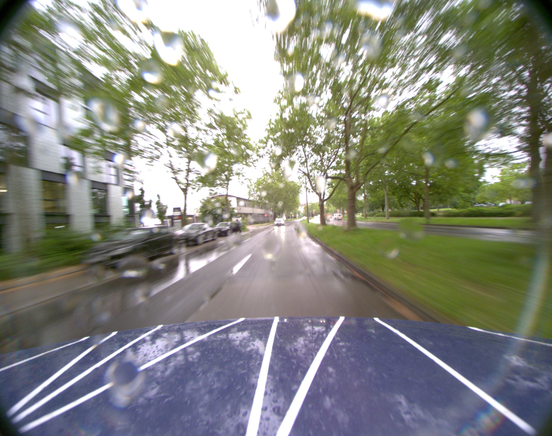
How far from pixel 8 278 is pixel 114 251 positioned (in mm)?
2654

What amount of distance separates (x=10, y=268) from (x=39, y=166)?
14.9m

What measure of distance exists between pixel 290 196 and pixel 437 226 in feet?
118

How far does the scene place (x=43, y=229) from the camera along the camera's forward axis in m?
7.83

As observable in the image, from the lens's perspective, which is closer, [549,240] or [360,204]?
[549,240]

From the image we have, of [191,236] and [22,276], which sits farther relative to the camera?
[191,236]

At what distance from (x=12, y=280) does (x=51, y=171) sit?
624 inches

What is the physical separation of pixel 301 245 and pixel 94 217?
21099 millimetres

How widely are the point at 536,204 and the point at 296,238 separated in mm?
15286

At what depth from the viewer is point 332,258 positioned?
333 inches

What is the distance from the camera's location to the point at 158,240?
837 centimetres

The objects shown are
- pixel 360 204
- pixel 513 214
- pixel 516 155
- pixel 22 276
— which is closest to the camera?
pixel 22 276

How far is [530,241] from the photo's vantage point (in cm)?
388

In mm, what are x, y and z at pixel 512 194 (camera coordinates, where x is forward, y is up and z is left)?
(38457, 5115, -46790)

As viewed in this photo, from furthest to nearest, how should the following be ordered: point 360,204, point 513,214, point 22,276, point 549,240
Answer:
point 360,204 > point 513,214 > point 22,276 > point 549,240

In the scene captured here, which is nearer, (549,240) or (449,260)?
(549,240)

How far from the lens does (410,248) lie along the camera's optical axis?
8913 millimetres

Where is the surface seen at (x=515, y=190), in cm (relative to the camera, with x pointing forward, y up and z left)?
(3817, 587, -4704)

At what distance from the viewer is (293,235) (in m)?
22.1

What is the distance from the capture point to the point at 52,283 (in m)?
5.92

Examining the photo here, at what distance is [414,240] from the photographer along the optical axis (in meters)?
11.4

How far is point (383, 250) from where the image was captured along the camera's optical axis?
28.9 ft

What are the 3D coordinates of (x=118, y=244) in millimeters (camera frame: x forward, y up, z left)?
(7032, -895, 5765)
